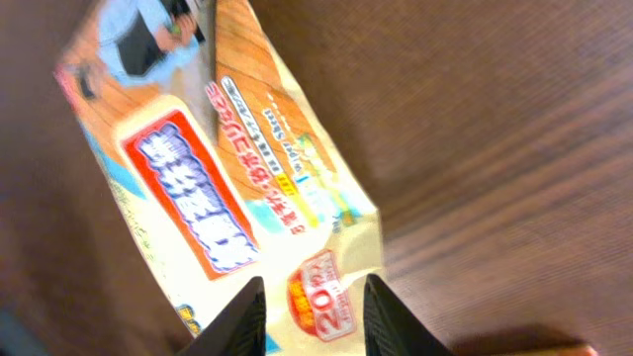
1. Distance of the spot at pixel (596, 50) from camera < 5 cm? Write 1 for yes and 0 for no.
0
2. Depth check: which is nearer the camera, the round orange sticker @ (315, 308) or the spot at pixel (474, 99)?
spot at pixel (474, 99)
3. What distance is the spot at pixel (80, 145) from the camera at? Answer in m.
0.217
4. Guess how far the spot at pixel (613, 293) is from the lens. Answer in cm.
13.3
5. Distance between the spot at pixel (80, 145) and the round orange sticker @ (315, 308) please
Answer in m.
0.192
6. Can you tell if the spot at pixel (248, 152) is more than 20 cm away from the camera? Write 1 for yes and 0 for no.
0
